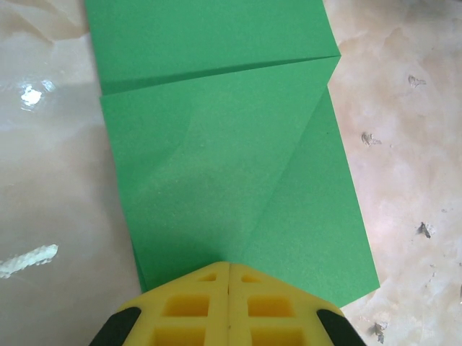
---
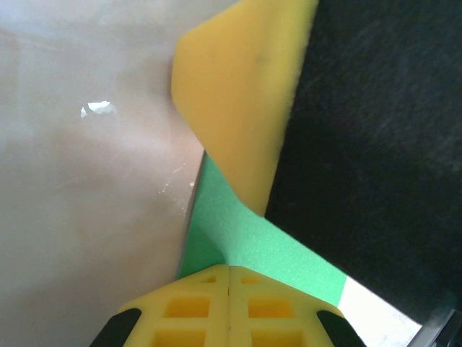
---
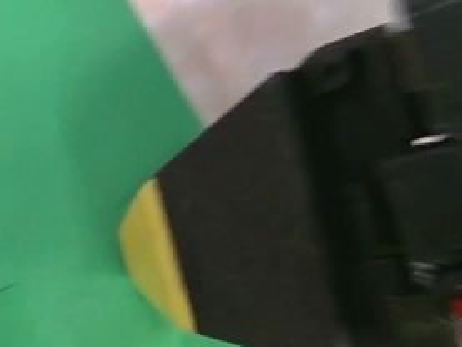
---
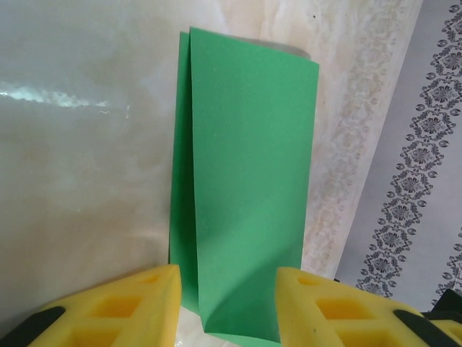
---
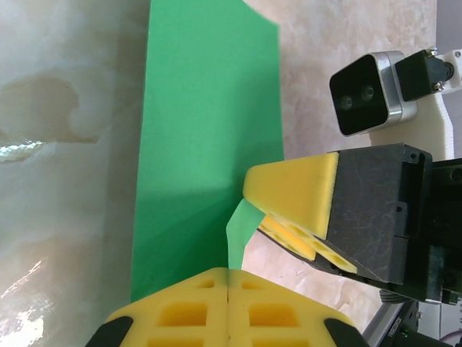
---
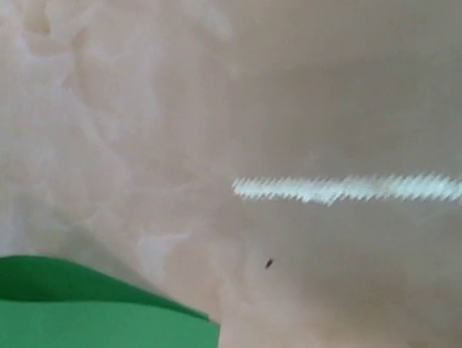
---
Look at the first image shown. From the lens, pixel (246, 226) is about 10.1 cm away.
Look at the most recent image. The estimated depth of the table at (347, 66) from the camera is 10.8 cm.
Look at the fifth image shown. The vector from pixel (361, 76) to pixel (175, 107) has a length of 10.2 cm.
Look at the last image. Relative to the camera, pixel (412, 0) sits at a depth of 10.0 cm.
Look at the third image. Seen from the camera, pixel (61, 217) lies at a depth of 17.5 cm.
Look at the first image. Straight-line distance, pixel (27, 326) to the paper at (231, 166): 7.4 cm.
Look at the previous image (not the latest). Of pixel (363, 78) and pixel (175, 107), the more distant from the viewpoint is pixel (363, 78).
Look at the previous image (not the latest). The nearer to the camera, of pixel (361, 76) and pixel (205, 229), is pixel (205, 229).
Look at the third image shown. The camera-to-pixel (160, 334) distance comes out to 17.9 cm.
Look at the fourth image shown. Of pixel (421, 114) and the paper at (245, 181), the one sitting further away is pixel (421, 114).
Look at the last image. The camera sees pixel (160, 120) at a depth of 13.8 cm.
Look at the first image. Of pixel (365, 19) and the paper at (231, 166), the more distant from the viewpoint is pixel (365, 19).
